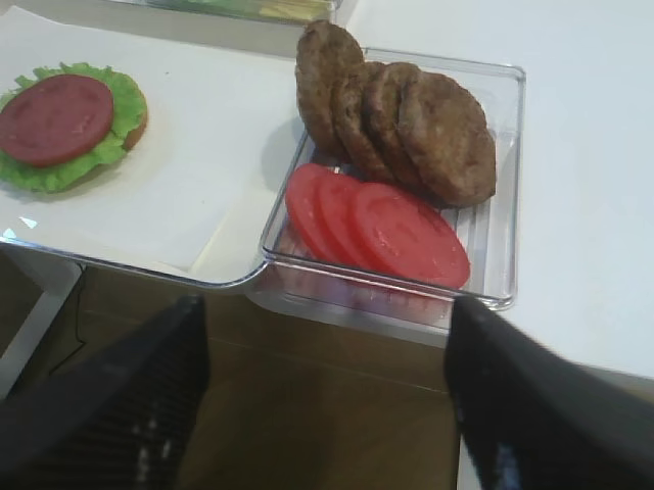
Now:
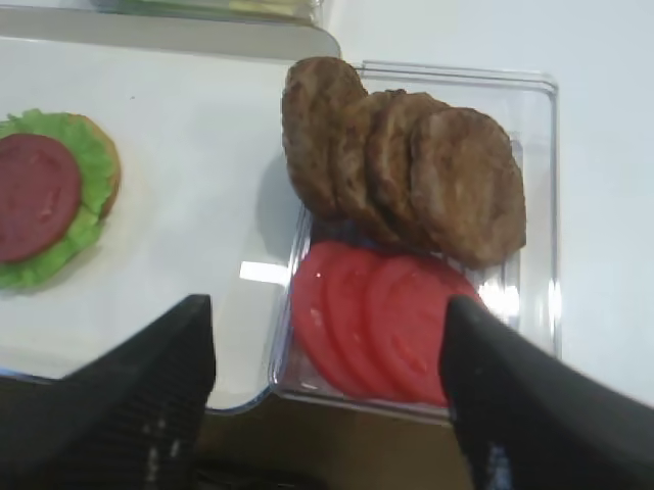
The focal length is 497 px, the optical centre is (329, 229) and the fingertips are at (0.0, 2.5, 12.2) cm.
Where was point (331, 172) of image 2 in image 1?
[333, 105]
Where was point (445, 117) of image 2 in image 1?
[431, 76]
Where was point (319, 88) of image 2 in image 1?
[330, 41]
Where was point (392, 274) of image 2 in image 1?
[377, 192]
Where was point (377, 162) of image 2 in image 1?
[372, 98]
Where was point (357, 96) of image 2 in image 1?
[359, 61]
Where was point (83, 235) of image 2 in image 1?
[107, 154]
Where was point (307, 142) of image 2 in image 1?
[315, 73]
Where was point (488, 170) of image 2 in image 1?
[465, 129]
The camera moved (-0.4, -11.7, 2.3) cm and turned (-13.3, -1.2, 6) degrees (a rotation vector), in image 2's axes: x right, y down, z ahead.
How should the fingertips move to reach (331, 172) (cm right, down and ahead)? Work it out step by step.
In image 1: (333, 105)
Lens distortion: small
Without the rotation = (333, 105) rotated by (13.3, 1.2, -6) degrees = (324, -28)
Disparity in y = -28 - 172 = -200 px
Pixels from centre = -28 - 229 = -257 px
Depth = (focal length * move down - pixels from centre * move ahead) / disparity = (497 * (-11.7) - (-257) * 2.3) / (-200) = (-5814.9 - (-591.1)) / (-200) = -5223.8 / (-200) = 26.1 cm
Right of the camera = (x - centre x) * depth / focal length = (331 - 329) * 26.1 / 497 = 0.1 cm
Down from the camera = (y - centre y) * depth / focal length = (172 - 229) * 26.1 / 497 = -3.0 cm
Offset = (right, down, depth) - fingertips = (0.1, -3.0, 26.1) - (0.0, 2.5, 12.2) = (0.1, -5.5, 13.9) cm
Would closing now pinch that exact spot? no
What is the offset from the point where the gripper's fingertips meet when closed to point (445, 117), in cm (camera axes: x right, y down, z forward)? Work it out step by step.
In image 1: (431, 76)
Lens distortion: small
Without the rotation = (431, 76) rotated by (13.3, 1.2, -6) degrees = (429, -76)
Disparity in y = -76 - 117 = -193 px
Pixels from centre = -76 - 229 = -305 px
Depth = (focal length * move down - pixels from centre * move ahead) / disparity = (497 * (-11.7) - (-305) * 2.3) / (-193) = (-5814.9 - (-701.5)) / (-193) = -5113.4 / (-193) = 26.5 cm
Right of the camera = (x - centre x) * depth / focal length = (445 - 329) * 26.5 / 497 = 6.2 cm
Down from the camera = (y - centre y) * depth / focal length = (117 - 229) * 26.5 / 497 = -6.0 cm
Offset = (right, down, depth) - fingertips = (6.2, -6.0, 26.5) - (0.0, 2.5, 12.2) = (6.2, -8.5, 14.3) cm
Would closing now pinch that exact spot? no
